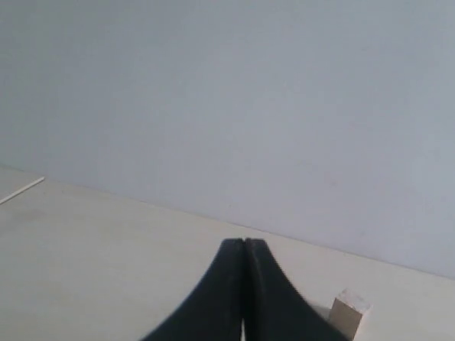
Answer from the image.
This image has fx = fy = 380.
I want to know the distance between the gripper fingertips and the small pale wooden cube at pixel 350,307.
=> 410 millimetres.
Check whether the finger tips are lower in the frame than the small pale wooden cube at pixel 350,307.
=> No.
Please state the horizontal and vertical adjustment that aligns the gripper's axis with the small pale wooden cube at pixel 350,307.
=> 134 millimetres right, 263 millimetres down.
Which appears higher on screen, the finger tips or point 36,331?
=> The finger tips.
